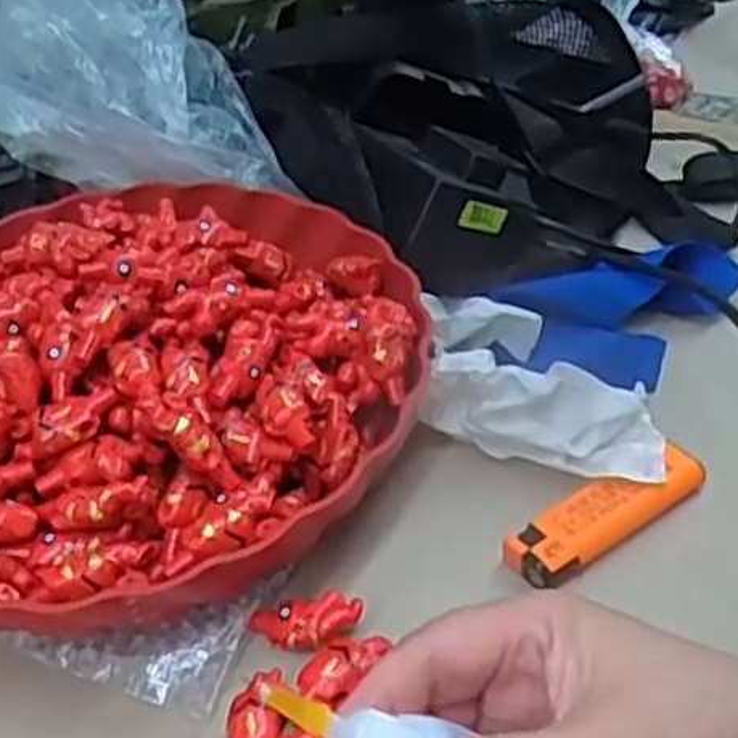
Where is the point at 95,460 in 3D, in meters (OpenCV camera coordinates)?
(-0.093, 0.031, 0.350)

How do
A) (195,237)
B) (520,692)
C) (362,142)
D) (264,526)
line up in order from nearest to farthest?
(520,692), (264,526), (195,237), (362,142)

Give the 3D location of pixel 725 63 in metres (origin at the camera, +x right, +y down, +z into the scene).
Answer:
(0.247, -0.212, 0.719)

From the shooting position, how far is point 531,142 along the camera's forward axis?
538mm

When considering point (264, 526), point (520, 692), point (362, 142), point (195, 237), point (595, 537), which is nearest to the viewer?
point (520, 692)

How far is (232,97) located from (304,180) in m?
0.059

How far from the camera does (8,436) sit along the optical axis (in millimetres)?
359

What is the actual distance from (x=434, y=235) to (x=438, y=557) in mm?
155

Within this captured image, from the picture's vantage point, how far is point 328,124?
1.663 ft

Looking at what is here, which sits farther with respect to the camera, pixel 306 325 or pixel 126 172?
pixel 126 172

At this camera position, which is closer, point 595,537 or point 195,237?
point 595,537

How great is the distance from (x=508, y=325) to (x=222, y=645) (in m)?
0.187

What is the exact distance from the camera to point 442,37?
584 mm

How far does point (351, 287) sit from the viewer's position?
457mm

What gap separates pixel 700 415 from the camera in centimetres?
42.5

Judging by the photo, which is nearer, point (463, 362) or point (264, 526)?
point (264, 526)

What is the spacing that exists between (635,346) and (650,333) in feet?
0.035

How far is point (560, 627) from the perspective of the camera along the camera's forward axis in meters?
0.272

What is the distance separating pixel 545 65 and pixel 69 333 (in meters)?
0.340

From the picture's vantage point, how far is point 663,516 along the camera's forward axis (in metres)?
0.384

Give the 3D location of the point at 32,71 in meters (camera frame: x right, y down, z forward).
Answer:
(-0.160, -0.141, 0.483)

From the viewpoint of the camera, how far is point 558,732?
0.240 meters

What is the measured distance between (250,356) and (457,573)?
0.110m
